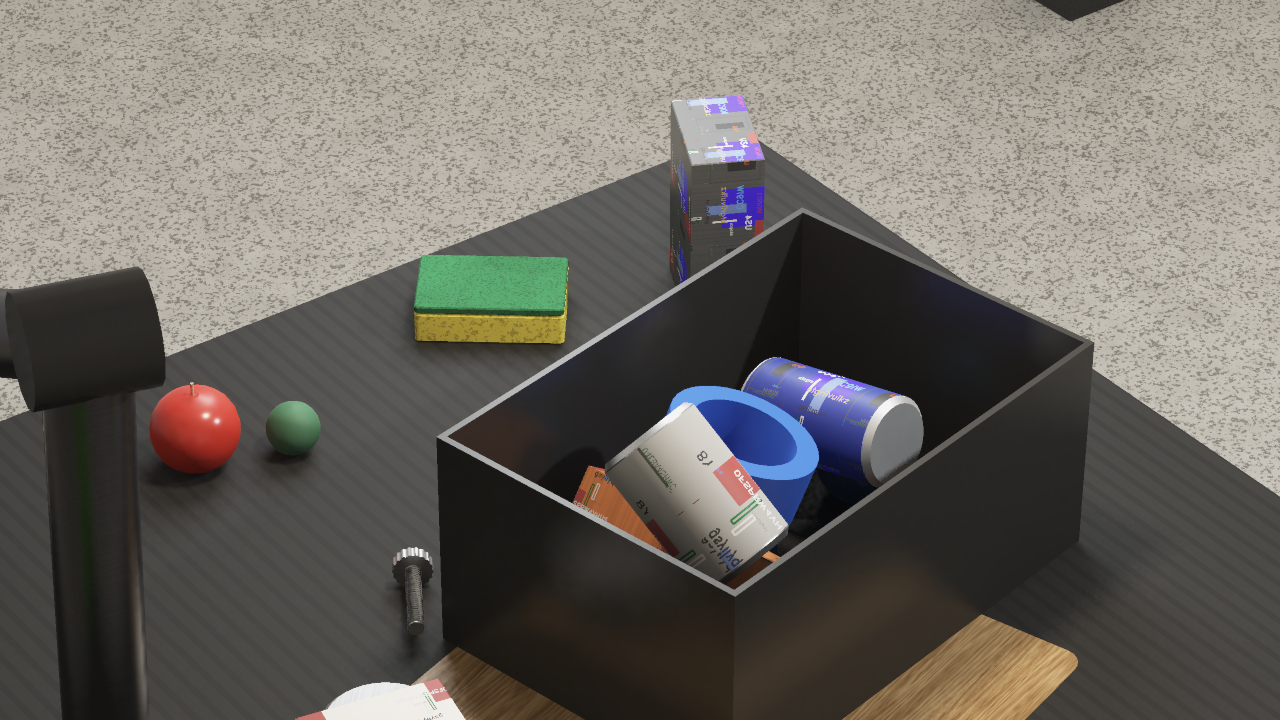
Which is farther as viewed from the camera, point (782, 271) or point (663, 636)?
point (782, 271)

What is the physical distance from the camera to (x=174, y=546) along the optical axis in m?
2.904

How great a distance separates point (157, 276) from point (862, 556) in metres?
2.220

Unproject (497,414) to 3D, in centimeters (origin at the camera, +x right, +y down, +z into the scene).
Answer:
(-9.6, 3.7, 275.5)

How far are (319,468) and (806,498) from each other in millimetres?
355

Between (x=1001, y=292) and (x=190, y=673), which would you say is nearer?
(x=190, y=673)

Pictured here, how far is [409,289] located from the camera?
10.419ft

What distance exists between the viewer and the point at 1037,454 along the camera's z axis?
2.813 m

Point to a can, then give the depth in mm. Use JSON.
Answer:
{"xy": [696, 496], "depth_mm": 2661}

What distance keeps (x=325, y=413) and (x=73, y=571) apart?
2.628 ft

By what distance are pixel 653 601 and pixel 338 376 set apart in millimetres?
519

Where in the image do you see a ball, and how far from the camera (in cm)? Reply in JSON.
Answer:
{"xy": [293, 428], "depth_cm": 296.9}

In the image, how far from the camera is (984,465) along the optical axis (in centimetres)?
276.1

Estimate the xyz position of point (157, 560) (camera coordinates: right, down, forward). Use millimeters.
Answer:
(-340, 141, 2890)

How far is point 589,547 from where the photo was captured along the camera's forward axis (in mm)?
2659

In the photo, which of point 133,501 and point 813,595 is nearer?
point 133,501

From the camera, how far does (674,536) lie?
8.764 feet

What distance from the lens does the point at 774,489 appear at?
2753 mm

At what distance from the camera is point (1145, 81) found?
16.878ft
